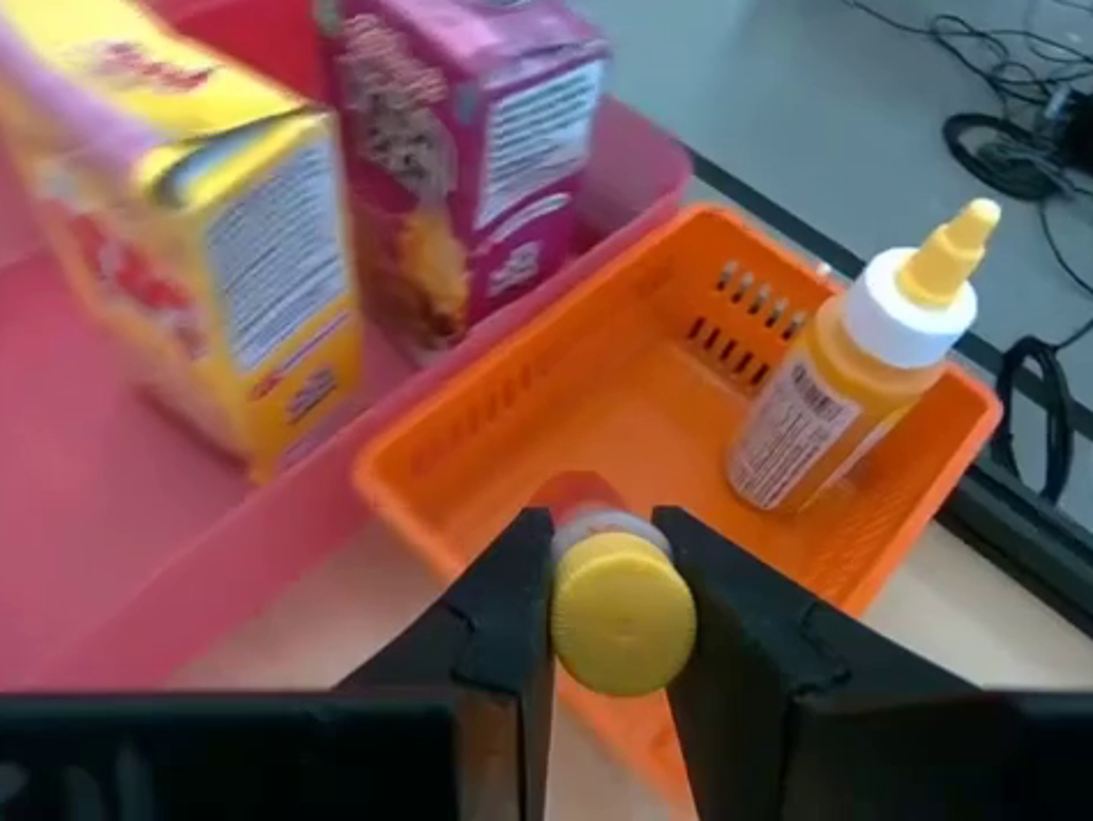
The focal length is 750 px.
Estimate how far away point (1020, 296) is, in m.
1.534
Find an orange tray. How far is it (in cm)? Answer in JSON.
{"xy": [609, 393], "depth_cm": 26.3}
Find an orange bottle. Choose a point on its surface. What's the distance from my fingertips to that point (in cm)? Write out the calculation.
Where the fingertips would meet: pixel (597, 537), depth ≈ 10.9 cm
Orange bottle: pixel (856, 372), depth ≈ 18.3 cm
Forward = object depth − fingertip depth = 18.3 − 10.9 = 7.4 cm
Right of the fingertips ≈ 7.1 cm
Down from the fingertips ≈ -2.8 cm
Total distance = √(forward² + right² + down²) = √(7.4² + 7.1² + (-2.8)²) = 10.6 cm
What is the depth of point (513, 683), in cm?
5.9
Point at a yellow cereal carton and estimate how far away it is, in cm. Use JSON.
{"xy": [176, 155], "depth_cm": 12.9}
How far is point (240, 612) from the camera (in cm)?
20.3
